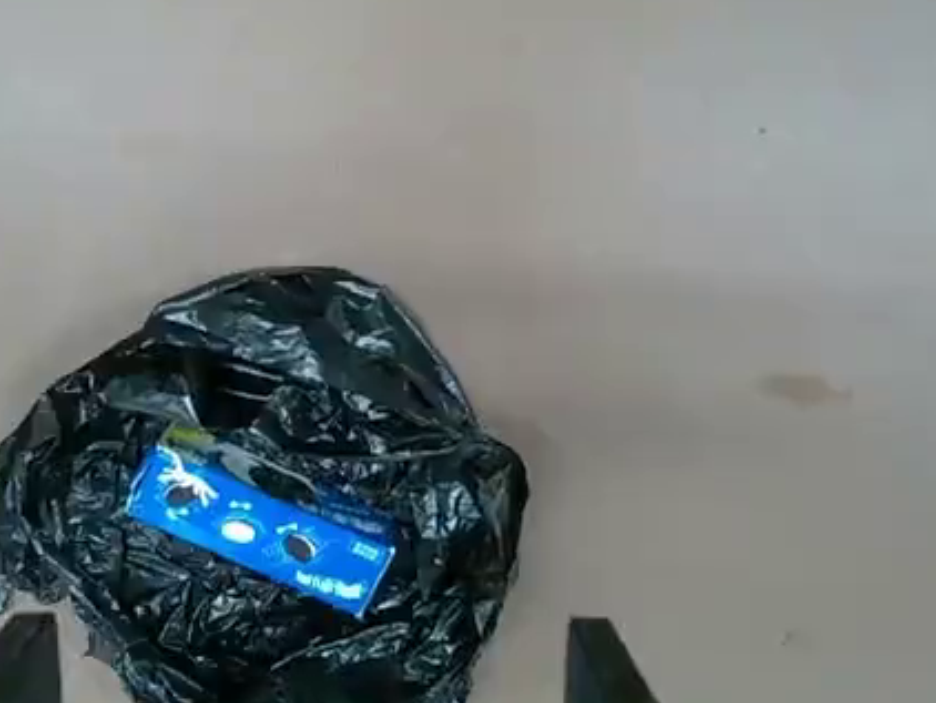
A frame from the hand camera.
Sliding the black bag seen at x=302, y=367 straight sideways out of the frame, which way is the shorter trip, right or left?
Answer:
left
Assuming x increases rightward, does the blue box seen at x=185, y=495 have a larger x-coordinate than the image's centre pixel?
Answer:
no
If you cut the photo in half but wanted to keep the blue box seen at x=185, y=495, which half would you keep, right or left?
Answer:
left
